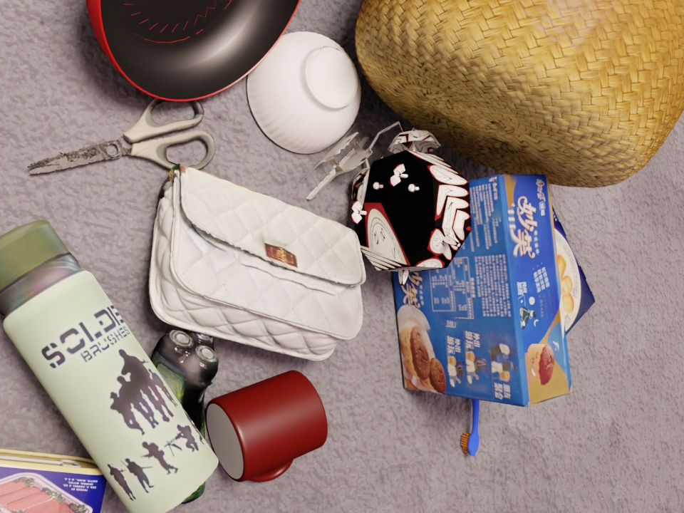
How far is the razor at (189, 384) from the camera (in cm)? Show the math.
Opposite edges: (201, 333), (201, 434)
Actual size across the view ≈ 8.4 cm
Size in the image = 434 - 333 = 101 px
Focal length ≈ 650 px
Distance from the camera = focal length · actual size / size in the image = 650 · 8.4 / 101 = 54.1 cm
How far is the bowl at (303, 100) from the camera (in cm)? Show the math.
Opposite edges: (303, 31), (303, 154)
Actual size across the view ≈ 11.8 cm
Size in the image = 154 - 31 = 123 px
Distance from the camera = focal length · actual size / size in the image = 650 · 11.8 / 123 = 62.4 cm
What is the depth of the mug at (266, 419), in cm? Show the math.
Opposite edges: (212, 449), (324, 408)
Actual size across the view ≈ 10.6 cm
Size in the image = √((324 - 212)² + (449 - 408)²) = 119 px
Distance from the camera = focal length · actual size / size in the image = 650 · 10.6 / 119 = 57.9 cm
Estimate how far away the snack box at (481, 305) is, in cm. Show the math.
Opposite edges: (493, 175), (493, 402)
Actual size across the view ≈ 22.2 cm
Size in the image = 402 - 175 = 227 px
Distance from the camera = focal length · actual size / size in the image = 650 · 22.2 / 227 = 63.6 cm
